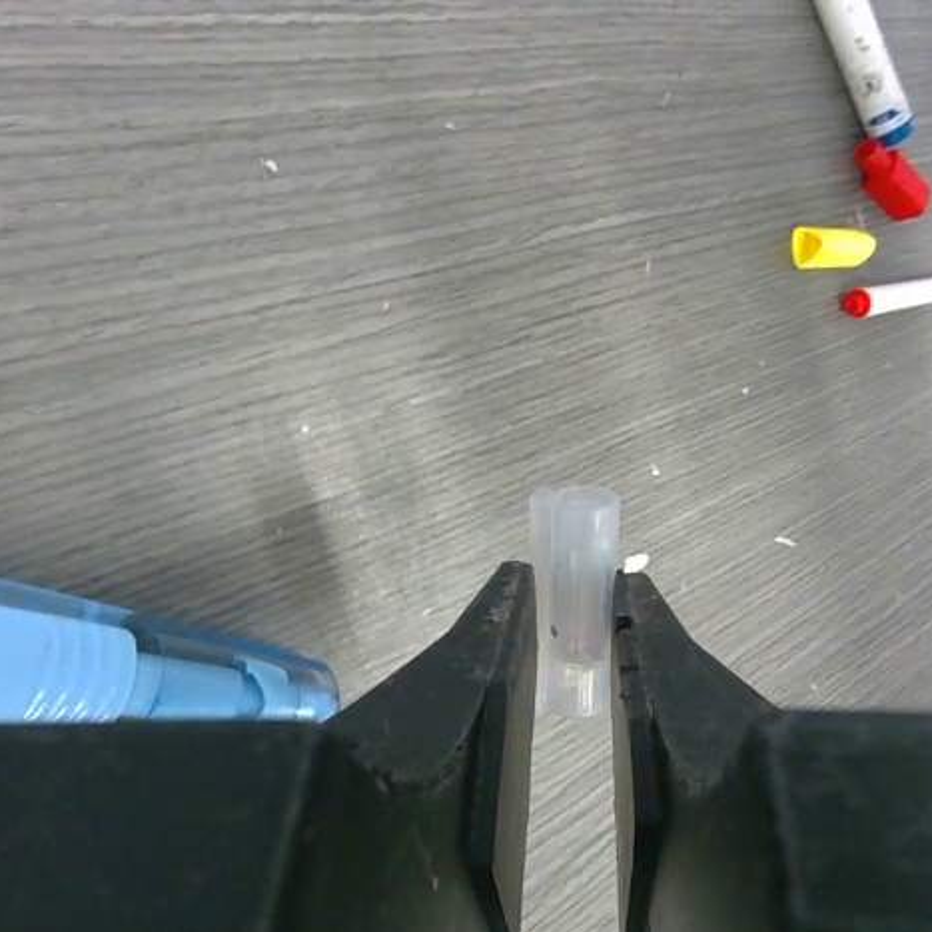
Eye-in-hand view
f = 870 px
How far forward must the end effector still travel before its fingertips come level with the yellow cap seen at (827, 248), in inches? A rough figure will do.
6 inches
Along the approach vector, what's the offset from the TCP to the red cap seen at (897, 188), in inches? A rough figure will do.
7 inches
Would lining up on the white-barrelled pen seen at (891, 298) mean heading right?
Yes
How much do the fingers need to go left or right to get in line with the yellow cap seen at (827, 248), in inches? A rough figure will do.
3 inches right
